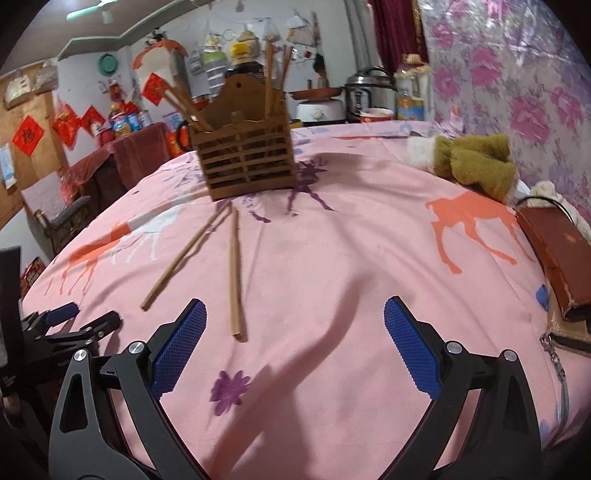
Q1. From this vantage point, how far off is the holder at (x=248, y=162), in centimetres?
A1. 31.5 cm

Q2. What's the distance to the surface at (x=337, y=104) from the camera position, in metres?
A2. 0.858 m

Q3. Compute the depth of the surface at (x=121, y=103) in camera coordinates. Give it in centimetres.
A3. 191.5 cm

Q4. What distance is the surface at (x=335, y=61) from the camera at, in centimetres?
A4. 174.9 cm

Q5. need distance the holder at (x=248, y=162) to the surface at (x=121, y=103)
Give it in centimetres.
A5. 317.6 cm

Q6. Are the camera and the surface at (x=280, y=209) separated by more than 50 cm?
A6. no

